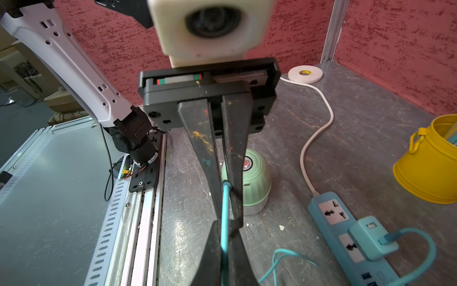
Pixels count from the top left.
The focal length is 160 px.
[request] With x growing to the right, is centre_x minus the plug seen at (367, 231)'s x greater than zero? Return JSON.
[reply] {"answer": "no"}
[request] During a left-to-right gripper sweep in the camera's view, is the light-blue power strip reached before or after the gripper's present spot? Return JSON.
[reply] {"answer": "after"}
